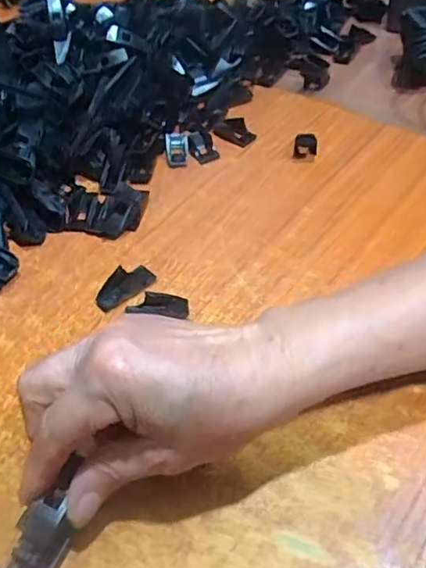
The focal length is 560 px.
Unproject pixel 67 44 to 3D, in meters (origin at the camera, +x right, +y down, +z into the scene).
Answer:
(-0.150, -0.246, 0.564)

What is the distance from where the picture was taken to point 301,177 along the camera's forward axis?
0.44 metres

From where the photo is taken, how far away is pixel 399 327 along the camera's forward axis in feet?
0.84

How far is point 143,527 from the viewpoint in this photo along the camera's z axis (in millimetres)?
283

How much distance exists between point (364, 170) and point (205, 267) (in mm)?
158

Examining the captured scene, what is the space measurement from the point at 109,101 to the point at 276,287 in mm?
240

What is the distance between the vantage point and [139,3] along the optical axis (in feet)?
1.79

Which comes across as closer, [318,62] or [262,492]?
[262,492]

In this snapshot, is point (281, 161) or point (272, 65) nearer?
point (281, 161)

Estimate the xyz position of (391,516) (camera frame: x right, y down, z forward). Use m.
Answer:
(0.085, 0.111, 0.273)

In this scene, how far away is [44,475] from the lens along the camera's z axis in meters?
0.26

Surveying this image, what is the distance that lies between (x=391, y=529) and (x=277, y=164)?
286 millimetres

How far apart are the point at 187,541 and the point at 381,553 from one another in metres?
0.09

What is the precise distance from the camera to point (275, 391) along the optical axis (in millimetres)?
248

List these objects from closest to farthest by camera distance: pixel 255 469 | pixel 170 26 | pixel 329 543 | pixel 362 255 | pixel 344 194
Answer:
pixel 329 543 → pixel 255 469 → pixel 362 255 → pixel 344 194 → pixel 170 26

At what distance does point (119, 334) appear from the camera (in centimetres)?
25.2

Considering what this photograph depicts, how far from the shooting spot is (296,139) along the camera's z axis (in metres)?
0.46

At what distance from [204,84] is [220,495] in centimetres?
38.4

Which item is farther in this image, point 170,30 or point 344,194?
point 170,30

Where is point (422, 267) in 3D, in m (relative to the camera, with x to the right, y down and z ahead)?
(0.107, -0.009, 0.283)

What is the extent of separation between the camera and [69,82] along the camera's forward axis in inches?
20.34

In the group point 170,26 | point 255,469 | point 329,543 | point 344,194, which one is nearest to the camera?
point 329,543

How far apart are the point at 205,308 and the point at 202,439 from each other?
134 mm
